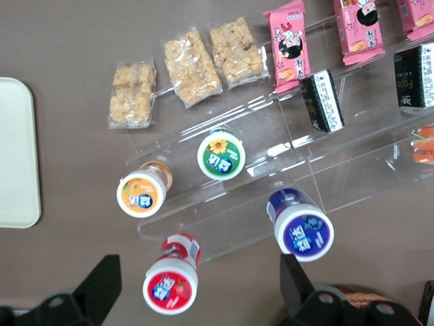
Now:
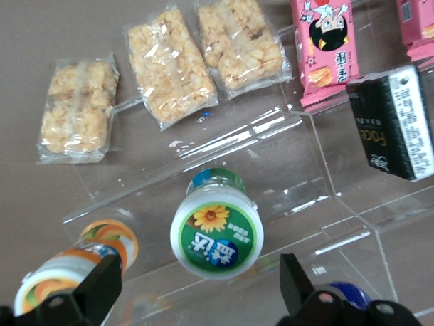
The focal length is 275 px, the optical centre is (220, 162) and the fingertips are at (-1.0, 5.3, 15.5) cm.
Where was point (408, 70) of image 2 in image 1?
[324, 72]
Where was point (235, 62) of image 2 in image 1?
[233, 65]
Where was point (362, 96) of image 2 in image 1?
[304, 86]
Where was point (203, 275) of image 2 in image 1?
[214, 177]
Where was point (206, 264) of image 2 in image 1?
[215, 171]
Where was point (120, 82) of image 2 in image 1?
[157, 77]
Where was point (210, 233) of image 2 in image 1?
[218, 154]
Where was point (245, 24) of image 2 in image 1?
[240, 40]
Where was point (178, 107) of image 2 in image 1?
[197, 93]
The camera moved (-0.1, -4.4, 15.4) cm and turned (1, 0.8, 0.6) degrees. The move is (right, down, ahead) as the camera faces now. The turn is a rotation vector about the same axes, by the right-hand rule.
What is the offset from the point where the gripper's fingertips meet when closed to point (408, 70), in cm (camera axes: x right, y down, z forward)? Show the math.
Match in image 1: (324, 72)
Lens distortion: small
Without the rotation = (324, 72) rotated by (-1, -0.8, -0.6) degrees = (318, 77)
Disparity in x = 318 - 408 = -90 px
Pixels from centre = 318 - 220 = 98 px
Depth = (focal length × move right - pixels from centre × move ahead) / disparity = (275 × (-0.1) - 98 × 15.4) / (-90) = (-27.5 - 1509.2) / (-90) = -1536.7 / (-90) = 17.1 cm
Right of the camera ≈ 11.9 cm
Down from the camera ≈ -5.8 cm
Offset = (right, down, depth) - fingertips = (11.9, -5.8, 17.1) - (-1.0, 5.3, 15.5) = (12.9, -11.1, 1.6) cm
Would the fingertips close on that exact spot? no
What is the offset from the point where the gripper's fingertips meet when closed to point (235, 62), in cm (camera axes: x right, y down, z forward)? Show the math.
Match in image 1: (233, 65)
Lens distortion: small
Without the rotation = (233, 65) rotated by (-1, -0.8, -0.6) degrees = (228, 70)
Disparity in y = 70 - 62 = 8 px, too small to triangulate
Estimated depth ≈ 25.5 cm
Right of the camera = (x - centre x) × depth / focal length = (235 - 220) × 25.5 / 275 = 1.4 cm
Down from the camera = (y - centre y) × depth / focal length = (62 - 162) × 25.5 / 275 = -9.3 cm
Offset = (right, down, depth) - fingertips = (1.4, -9.3, 25.5) - (-1.0, 5.3, 15.5) = (2.4, -14.6, 10.0) cm
Would the fingertips close on that exact spot? no
